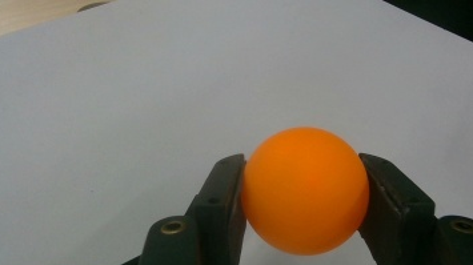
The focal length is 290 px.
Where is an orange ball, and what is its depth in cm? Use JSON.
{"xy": [305, 187], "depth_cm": 6.7}
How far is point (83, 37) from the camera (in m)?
0.23
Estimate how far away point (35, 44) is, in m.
0.22
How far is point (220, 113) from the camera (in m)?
0.21
